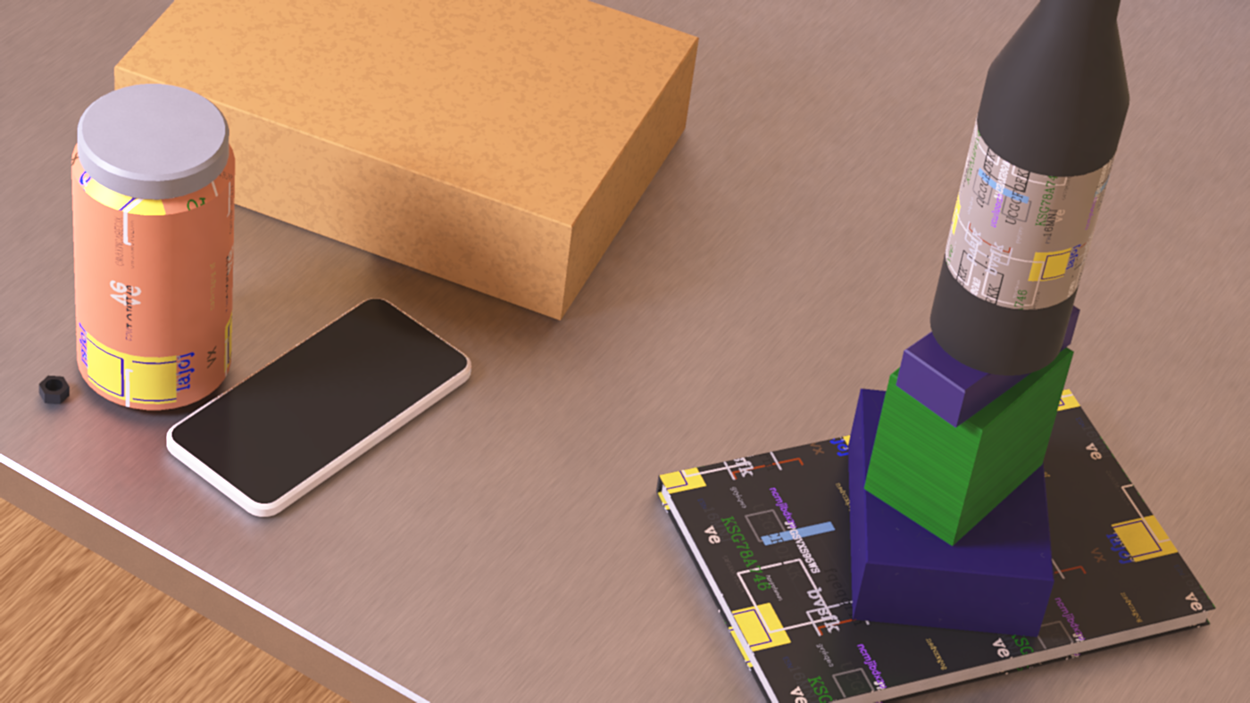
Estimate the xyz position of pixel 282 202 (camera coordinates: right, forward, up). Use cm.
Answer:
(-17.7, 158.1, 7.7)

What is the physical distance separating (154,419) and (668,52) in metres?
0.347

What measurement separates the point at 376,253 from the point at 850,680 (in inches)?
14.19

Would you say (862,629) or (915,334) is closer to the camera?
(862,629)

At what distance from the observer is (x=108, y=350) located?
57.16 inches

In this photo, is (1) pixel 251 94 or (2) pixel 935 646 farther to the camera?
(1) pixel 251 94

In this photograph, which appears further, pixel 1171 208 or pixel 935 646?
pixel 1171 208

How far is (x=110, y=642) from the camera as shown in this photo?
2.579 metres

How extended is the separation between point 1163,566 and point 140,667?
51.14 inches

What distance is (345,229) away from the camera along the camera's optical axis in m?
1.575

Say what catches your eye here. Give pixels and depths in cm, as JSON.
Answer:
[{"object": "box", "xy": [437, 125], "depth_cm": 155.8}, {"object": "jar", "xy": [154, 246], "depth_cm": 140.0}]

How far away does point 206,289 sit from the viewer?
1.435m

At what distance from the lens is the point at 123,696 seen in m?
2.539

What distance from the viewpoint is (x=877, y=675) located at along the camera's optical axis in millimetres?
1390

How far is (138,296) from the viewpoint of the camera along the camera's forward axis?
1422mm

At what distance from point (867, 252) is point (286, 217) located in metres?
0.307

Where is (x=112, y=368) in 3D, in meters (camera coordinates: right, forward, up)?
(-0.245, 1.459, -0.008)

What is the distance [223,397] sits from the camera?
1481 millimetres
